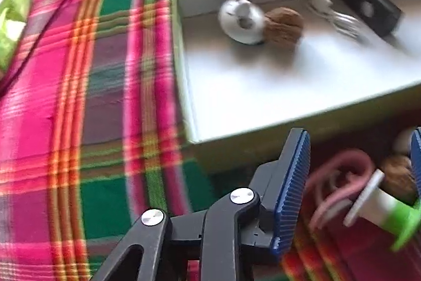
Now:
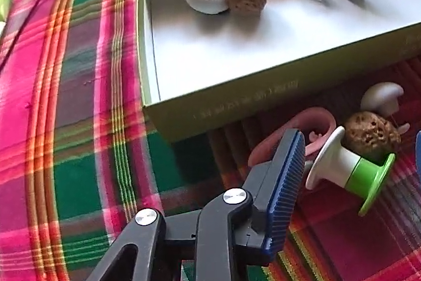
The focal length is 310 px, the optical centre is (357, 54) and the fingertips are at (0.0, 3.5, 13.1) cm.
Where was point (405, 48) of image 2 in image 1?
out of view
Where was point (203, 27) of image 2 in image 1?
[238, 56]
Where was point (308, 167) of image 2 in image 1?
[346, 205]
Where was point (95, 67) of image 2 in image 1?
[124, 86]
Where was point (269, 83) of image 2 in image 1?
[313, 126]
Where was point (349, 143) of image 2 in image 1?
[385, 185]
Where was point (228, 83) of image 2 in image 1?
[275, 125]
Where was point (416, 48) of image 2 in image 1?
out of view
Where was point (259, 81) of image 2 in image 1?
[305, 125]
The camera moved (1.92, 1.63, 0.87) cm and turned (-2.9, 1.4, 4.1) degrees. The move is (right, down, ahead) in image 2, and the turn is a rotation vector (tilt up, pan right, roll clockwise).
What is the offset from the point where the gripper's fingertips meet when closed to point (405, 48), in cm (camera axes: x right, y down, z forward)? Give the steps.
In image 1: out of view, so can't triangulate
Estimated depth ≈ 19.7 cm
Right of the camera = (x − centre x) × depth / focal length = (405 − 357) × 19.7 / 310 = 3.1 cm
Down from the camera = (y − centre y) × depth / focal length = (48 − 54) × 19.7 / 310 = -0.4 cm
From the fingertips = (right, down, depth) − fingertips = (3.1, -0.4, 19.7) − (0.0, 3.5, 13.1) = (3.1, -3.9, 6.6) cm
Would closing now pinch that exact spot? no
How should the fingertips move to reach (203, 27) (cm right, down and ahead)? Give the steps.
In image 1: (238, 56)
Lens distortion: too large to triangulate
Estimated depth ≈ 20.2 cm
Right of the camera ≈ -11.0 cm
Down from the camera ≈ -2.0 cm
From the fingertips = (right, down, depth) − fingertips = (-11.0, -2.0, 20.2) − (0.0, 3.5, 13.1) = (-11.0, -5.5, 7.1) cm
Would closing now pinch that exact spot? no
